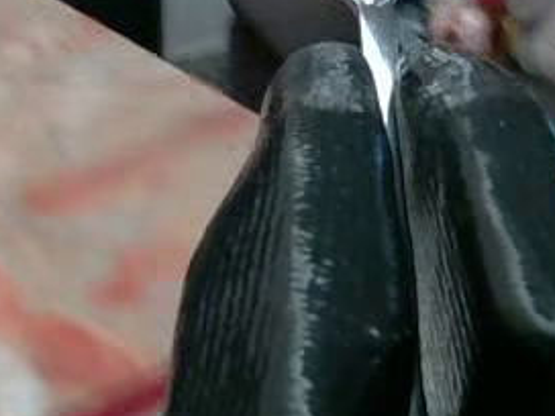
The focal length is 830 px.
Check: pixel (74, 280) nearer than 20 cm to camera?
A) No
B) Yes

A

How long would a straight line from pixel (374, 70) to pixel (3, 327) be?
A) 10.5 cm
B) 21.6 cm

B

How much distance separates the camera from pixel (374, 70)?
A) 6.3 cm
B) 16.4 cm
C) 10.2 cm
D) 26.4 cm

C

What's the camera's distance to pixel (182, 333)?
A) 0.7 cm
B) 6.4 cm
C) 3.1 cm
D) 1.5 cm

B

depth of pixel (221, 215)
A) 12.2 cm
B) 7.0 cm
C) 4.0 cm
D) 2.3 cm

B

